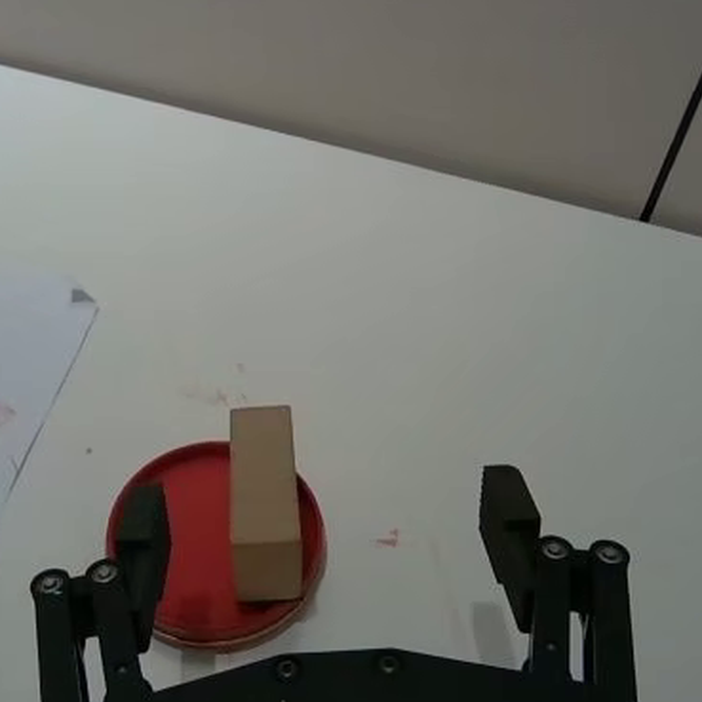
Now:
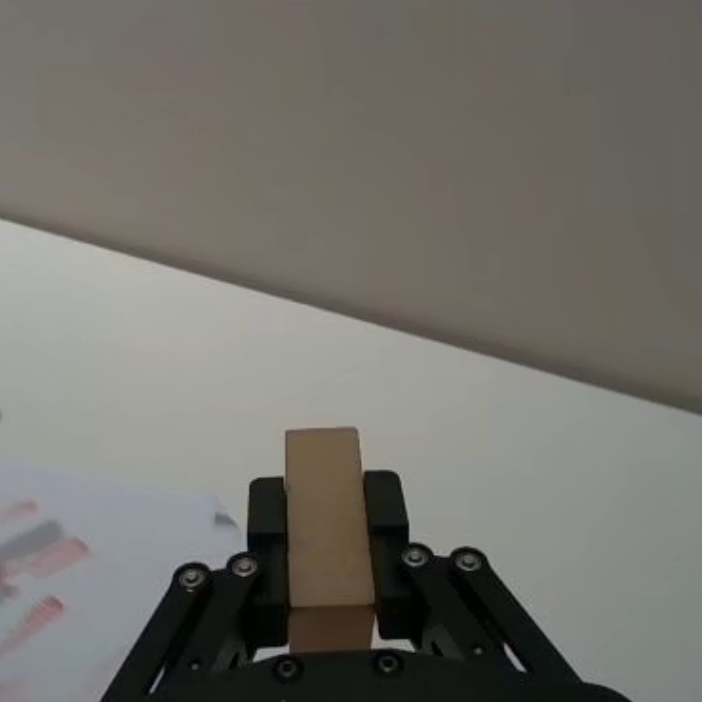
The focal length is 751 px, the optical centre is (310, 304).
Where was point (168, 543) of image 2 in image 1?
[25, 321]
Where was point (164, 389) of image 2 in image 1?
[20, 182]
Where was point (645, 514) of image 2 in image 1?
[498, 282]
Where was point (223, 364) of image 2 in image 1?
[83, 159]
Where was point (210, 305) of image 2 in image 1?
[71, 106]
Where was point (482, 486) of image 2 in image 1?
[342, 261]
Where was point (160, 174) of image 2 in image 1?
out of view
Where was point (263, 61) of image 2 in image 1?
out of view
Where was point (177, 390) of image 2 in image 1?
[34, 184]
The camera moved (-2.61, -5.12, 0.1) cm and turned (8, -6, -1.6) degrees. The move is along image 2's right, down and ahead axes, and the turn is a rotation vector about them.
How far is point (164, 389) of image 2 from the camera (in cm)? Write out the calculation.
Match in image 1: (20, 182)
Lens distortion: small
With the camera's turn undone = (20, 182) rotated by (-8, 6, 1.6) degrees = (112, 284)
Shift in y = 284 - 389 = -105 px
Pixels from centre = 284 - 304 = -20 px
Depth = (focal length * move down - pixels from centre * move ahead) / shift = (751 * (-5.12) - (-20) * 0.1) / (-105) = (-3845.12 - (-2)) / (-105) = -3843.12 / (-105) = 36.6 cm
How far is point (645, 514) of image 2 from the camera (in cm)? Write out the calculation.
Match in image 1: (498, 282)
Lens distortion: small
With the camera's turn undone = (498, 282) rotated by (-8, 6, 1.6) degrees = (585, 395)
Shift in y = 395 - 514 = -119 px
Pixels from centre = 395 - 304 = 91 px
Depth = (focal length * move down - pixels from centre * move ahead) / shift = (751 * (-5.12) - 91 * 0.1) / (-119) = (-3845.12 - 9.1) / (-119) = -3854.22 / (-119) = 32.4 cm
